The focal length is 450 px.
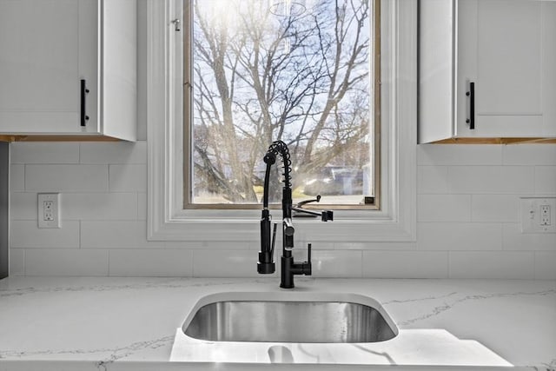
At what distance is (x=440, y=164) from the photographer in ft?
5.35

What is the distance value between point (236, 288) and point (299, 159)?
22.0 inches

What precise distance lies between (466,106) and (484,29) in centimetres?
23

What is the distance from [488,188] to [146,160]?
1.26 metres

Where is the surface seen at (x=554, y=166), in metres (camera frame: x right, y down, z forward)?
(1.00, -0.07, 1.62)

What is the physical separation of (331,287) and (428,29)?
93cm

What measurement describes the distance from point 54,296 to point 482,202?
1.48m

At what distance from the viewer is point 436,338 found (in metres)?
1.04

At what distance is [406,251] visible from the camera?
163 centimetres

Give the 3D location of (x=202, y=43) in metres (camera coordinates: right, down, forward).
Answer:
(-0.29, -0.56, 1.74)

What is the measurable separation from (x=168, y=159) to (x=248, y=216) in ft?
1.22

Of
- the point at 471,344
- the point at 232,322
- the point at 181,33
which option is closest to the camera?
the point at 471,344

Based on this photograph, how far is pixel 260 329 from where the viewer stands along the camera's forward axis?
1449 mm

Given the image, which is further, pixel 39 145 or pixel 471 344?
pixel 39 145

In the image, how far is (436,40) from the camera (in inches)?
56.9

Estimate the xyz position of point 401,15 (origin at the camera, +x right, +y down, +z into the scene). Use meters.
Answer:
(0.45, -0.62, 1.63)

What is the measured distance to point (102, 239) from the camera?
1.65 m

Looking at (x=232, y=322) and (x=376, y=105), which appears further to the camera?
(x=376, y=105)

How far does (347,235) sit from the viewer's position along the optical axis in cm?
163

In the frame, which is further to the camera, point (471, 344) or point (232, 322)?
point (232, 322)

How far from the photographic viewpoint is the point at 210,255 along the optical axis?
1.64m

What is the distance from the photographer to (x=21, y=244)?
5.40 ft

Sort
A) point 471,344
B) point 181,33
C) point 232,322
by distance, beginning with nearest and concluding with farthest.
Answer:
point 471,344
point 232,322
point 181,33
